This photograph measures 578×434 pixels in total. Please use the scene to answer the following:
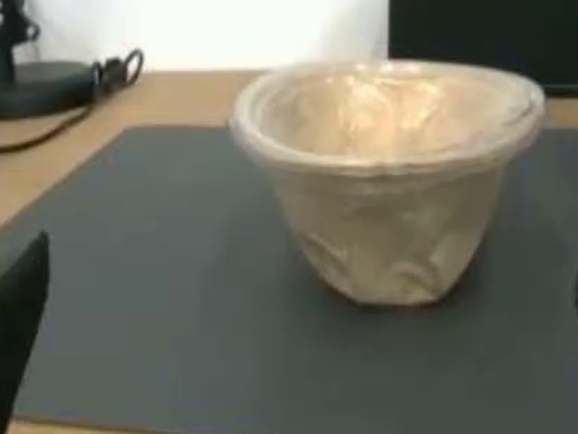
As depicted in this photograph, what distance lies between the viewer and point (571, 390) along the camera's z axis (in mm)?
271

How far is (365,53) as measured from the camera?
2.844ft

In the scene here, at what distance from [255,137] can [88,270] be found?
14.4 centimetres

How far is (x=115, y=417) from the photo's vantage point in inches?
10.64

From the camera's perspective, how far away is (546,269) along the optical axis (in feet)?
1.176

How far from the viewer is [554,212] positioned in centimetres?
42.0

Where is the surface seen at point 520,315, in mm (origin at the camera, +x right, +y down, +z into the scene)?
(106, 34, 320)

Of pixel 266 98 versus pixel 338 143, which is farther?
pixel 338 143

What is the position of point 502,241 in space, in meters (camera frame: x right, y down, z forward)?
(0.119, 0.011, 0.392)

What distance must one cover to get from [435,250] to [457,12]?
419 millimetres

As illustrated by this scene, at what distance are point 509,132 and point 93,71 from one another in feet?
1.850

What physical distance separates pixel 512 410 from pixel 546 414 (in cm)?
1.2

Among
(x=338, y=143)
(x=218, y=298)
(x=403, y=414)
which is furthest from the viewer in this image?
(x=338, y=143)

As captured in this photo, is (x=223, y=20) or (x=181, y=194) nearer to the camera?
(x=181, y=194)

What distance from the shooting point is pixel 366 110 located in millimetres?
422

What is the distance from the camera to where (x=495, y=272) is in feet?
1.174

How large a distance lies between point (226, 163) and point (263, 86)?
0.170 meters

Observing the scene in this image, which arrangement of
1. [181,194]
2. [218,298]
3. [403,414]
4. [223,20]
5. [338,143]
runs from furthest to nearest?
[223,20] → [181,194] → [338,143] → [218,298] → [403,414]

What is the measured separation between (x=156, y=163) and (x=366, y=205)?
296 millimetres

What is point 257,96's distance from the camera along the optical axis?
35.5 centimetres

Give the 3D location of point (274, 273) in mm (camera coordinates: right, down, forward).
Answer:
(-8, 23, 370)

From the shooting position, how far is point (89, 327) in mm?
328
